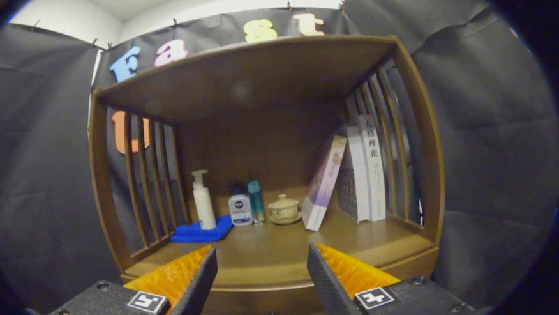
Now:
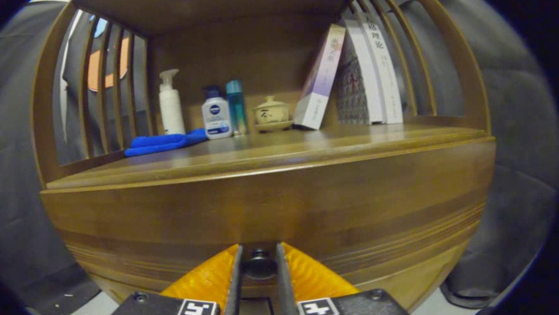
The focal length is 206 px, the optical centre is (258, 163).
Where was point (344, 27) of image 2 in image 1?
[345, 137]
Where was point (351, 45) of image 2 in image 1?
[350, 157]
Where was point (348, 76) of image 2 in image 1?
[346, 179]
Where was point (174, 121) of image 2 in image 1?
[207, 215]
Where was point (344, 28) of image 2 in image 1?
[345, 139]
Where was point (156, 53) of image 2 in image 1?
[183, 142]
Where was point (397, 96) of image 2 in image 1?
[383, 198]
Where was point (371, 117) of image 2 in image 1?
[359, 218]
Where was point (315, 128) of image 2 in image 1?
[315, 230]
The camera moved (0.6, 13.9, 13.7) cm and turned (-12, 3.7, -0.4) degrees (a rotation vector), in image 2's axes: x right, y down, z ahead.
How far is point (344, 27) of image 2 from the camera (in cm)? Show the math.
Match in image 1: (345, 137)
Lens distortion: too large to triangulate
Depth ≈ 27.2 cm
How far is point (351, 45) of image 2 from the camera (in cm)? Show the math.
Match in image 1: (350, 157)
Lens distortion: too large to triangulate
Depth ≈ 27.9 cm
